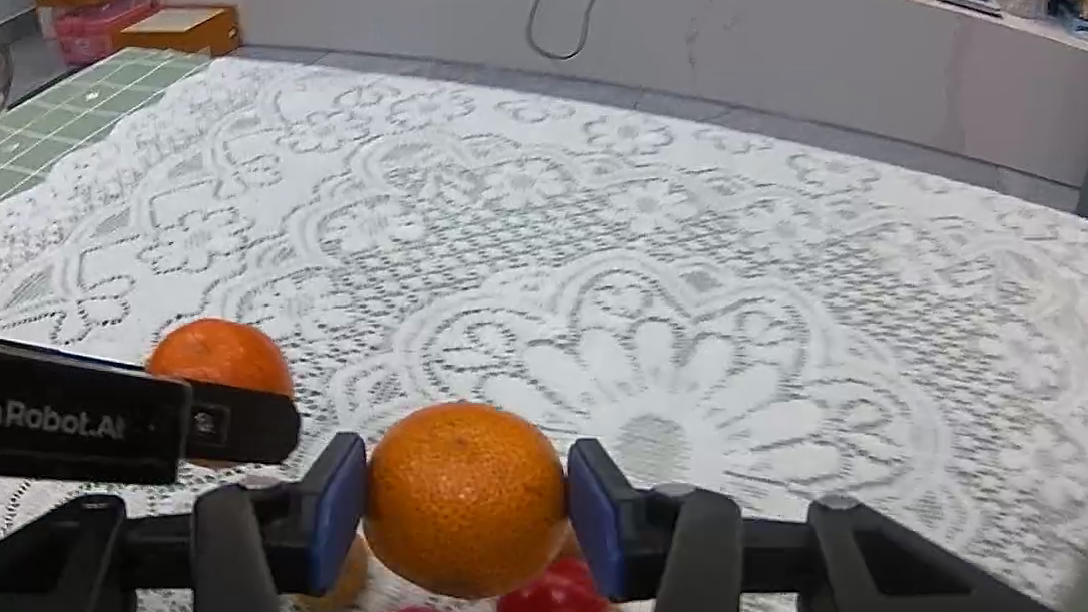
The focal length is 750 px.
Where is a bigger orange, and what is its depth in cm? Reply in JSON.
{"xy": [466, 517], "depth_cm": 13.1}
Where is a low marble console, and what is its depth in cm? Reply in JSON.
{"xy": [743, 24], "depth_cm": 137.7}
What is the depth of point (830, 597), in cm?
6.6
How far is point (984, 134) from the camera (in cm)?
125.6
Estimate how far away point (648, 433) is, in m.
0.28
